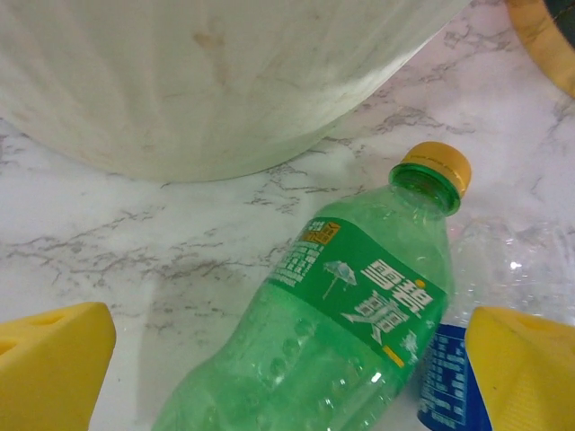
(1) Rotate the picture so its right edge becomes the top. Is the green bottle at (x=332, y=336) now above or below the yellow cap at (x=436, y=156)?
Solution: below
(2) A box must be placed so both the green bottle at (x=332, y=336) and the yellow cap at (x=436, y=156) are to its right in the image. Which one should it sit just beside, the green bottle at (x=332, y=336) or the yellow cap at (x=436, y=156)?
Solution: the green bottle
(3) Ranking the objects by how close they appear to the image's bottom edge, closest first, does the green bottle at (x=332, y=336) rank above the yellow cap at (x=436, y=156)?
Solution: yes
